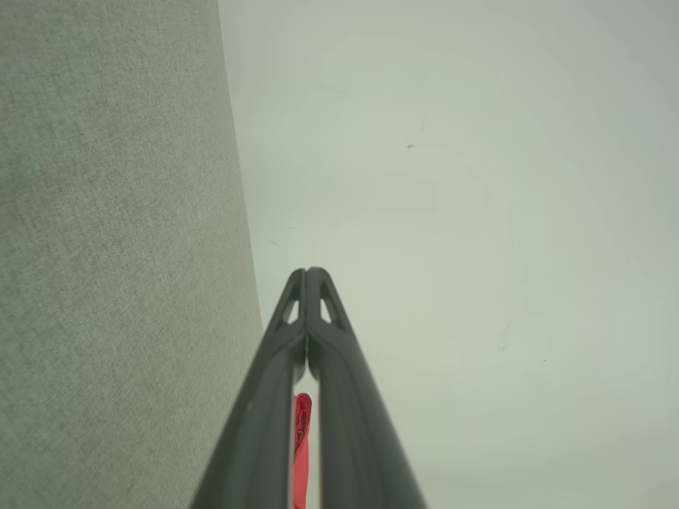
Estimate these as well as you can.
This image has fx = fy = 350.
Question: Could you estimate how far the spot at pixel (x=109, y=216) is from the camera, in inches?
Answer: 7.0

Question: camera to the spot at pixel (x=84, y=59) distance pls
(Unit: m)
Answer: 0.161

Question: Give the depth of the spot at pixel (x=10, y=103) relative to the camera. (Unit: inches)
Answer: 4.8

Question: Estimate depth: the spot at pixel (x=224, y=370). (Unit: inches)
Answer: 14.1

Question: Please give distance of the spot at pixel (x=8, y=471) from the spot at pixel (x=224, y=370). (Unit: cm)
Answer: 24.5

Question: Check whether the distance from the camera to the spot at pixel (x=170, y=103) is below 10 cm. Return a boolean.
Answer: false

